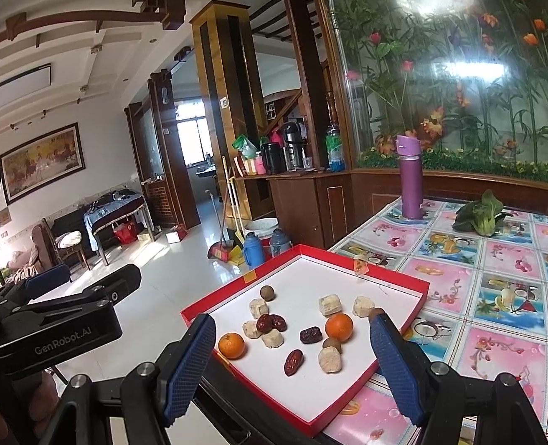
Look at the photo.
- Range to the spot at (220, 424), in meters? Return JSON.
- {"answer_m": 0.21}
- Give me the range from the camera to the spot at (265, 233). Use meters. Return JSON.
- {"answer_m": 1.98}
- Report the depth value at the spot at (393, 160). Use meters. Return JSON.
- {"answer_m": 1.42}
- What is the depth value of the spot at (187, 395), in meters? Return JSON.
- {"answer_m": 0.07}
